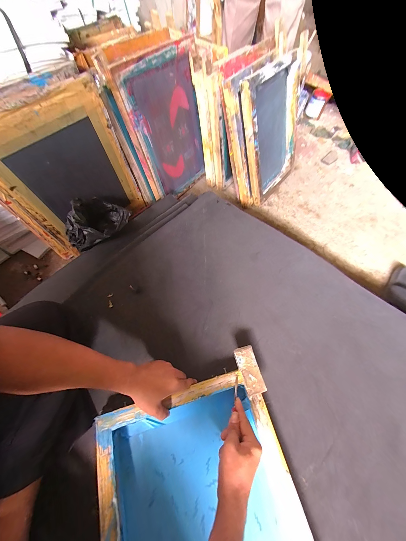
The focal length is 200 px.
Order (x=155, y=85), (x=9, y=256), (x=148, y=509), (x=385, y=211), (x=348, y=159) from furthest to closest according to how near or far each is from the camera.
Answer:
(x=348, y=159) > (x=385, y=211) > (x=9, y=256) > (x=155, y=85) > (x=148, y=509)

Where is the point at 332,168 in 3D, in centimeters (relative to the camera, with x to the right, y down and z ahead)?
(68.2, -53.7, 103.3)

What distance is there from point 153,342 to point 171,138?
74.3 centimetres

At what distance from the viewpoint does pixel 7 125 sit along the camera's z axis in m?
0.427

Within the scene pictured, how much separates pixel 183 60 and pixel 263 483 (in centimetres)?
115.6

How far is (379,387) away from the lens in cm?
49.9

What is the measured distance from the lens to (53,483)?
0.374m

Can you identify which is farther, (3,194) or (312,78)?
(312,78)

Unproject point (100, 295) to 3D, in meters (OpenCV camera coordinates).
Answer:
(-0.285, 0.070, 0.543)

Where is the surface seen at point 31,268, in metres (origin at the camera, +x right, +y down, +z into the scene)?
(-0.642, -0.008, 0.734)

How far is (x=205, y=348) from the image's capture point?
0.514 metres

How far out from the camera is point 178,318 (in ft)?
1.791

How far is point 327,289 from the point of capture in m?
0.603

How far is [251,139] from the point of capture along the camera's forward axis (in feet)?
2.319

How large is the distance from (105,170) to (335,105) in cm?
152.2

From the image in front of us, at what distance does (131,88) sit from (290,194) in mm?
774

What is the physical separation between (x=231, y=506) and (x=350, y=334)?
0.484 meters

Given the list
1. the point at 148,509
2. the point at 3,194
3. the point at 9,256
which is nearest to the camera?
the point at 148,509

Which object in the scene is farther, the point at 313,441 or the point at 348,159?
the point at 348,159

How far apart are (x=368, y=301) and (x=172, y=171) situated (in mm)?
837

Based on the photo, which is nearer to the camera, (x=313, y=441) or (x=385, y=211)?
(x=313, y=441)

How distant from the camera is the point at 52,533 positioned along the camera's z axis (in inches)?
13.80

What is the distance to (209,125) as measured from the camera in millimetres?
747
